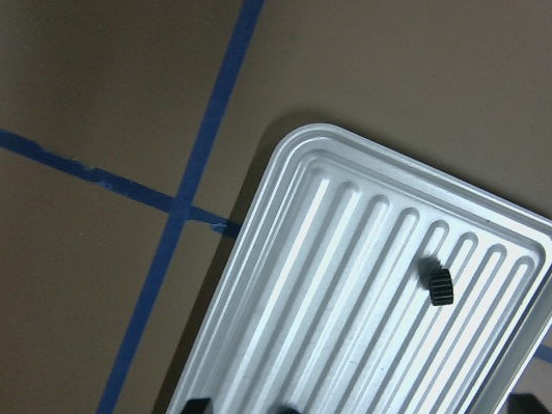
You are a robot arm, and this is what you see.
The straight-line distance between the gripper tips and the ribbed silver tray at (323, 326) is 5.8 inches.
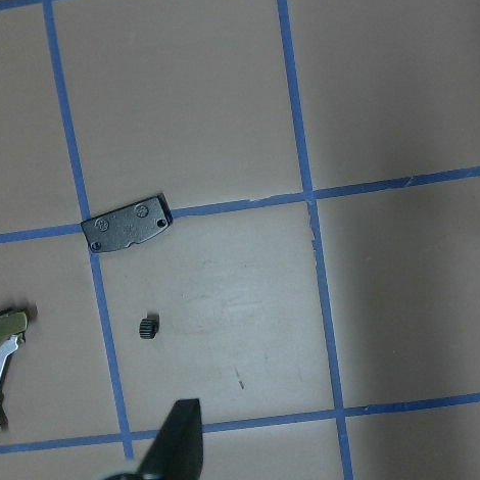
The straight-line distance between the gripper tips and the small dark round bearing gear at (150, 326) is 15.2 inches.
